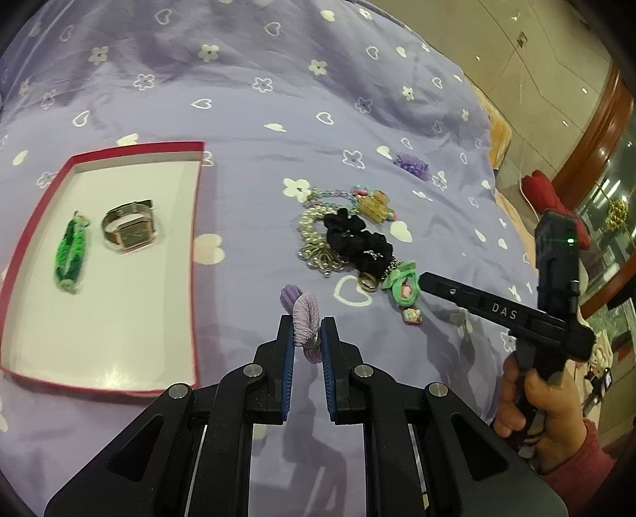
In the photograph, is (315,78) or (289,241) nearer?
(289,241)

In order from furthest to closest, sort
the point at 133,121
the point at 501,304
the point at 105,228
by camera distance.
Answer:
the point at 133,121 > the point at 105,228 > the point at 501,304

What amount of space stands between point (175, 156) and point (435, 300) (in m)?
0.366

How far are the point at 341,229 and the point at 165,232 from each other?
0.173 meters

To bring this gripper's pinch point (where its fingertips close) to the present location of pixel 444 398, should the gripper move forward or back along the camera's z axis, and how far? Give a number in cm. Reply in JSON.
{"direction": "back", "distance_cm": 7.1}

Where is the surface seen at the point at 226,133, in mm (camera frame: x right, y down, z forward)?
(-121, -194, 322)

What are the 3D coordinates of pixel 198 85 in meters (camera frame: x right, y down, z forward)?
(-0.208, -0.338, 0.346)

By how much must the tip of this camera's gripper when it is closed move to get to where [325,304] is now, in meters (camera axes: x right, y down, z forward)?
(0.017, 0.002, 0.079)

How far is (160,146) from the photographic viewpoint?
0.252 metres

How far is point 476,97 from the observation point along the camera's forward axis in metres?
0.559

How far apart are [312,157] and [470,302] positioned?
0.963ft

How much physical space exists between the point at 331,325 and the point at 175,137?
35.4cm

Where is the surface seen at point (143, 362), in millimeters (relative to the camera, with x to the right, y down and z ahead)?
(-116, 72, 135)

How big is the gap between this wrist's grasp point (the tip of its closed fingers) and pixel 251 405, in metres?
0.069

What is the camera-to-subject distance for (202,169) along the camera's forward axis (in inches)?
10.92

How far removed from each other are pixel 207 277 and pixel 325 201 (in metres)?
0.177

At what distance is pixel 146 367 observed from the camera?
134 millimetres

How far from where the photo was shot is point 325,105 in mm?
457

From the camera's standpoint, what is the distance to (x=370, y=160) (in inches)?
15.63

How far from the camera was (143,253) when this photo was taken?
0.187 m

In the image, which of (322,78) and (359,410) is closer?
(359,410)

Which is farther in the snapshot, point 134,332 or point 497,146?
point 497,146

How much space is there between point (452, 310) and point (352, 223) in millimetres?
149

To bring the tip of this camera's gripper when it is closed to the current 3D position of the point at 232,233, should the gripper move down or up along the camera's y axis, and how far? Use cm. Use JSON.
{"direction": "up", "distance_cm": 6.2}

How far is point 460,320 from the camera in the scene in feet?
0.745

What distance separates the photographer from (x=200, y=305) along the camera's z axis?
0.572 feet

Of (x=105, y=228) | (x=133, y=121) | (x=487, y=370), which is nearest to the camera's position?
(x=105, y=228)
